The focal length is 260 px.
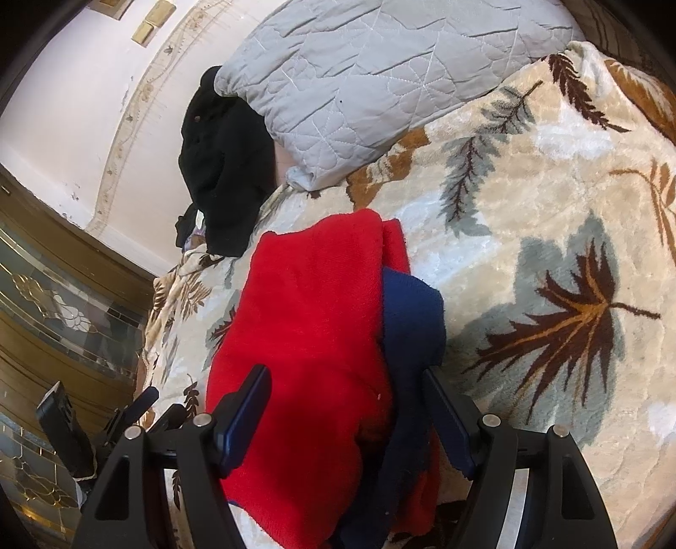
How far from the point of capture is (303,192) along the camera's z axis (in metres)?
0.390

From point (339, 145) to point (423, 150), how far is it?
0.333 ft

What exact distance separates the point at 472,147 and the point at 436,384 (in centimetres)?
21.8

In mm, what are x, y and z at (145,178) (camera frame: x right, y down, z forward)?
(-796, -483, 737)

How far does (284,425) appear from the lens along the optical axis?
0.135 metres

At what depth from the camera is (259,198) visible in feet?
1.538

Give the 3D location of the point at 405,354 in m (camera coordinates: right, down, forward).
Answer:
(0.033, 0.030, 0.133)

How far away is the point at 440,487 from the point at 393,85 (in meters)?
0.367

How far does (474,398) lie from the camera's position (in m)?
0.129

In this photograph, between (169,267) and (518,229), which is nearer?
(518,229)

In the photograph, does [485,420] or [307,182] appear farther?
[307,182]

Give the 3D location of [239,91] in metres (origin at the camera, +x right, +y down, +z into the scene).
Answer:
(-0.168, -0.334, 0.297)

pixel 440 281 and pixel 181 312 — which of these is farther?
pixel 181 312

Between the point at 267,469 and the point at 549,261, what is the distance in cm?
21.0

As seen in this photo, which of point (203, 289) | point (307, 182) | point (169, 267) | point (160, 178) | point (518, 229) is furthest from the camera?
point (169, 267)

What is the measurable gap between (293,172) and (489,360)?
1.210 ft

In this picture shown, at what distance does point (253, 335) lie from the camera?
0.211 meters

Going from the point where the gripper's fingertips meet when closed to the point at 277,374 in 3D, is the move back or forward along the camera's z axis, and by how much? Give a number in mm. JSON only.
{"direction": "forward", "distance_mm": 40}

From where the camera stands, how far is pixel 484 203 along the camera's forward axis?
0.582ft

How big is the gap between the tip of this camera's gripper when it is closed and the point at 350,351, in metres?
0.021

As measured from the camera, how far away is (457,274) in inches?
6.69

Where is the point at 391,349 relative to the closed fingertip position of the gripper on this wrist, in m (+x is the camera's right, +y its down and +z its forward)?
(0.025, -0.008, 0.008)

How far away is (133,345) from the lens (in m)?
0.933

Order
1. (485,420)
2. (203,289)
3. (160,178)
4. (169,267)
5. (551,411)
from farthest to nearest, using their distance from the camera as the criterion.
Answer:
(169,267)
(160,178)
(203,289)
(551,411)
(485,420)

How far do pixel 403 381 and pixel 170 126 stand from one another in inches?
38.98

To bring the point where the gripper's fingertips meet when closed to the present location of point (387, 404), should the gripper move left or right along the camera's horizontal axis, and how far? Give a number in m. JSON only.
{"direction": "right", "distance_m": 0.022}

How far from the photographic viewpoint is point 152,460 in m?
0.058
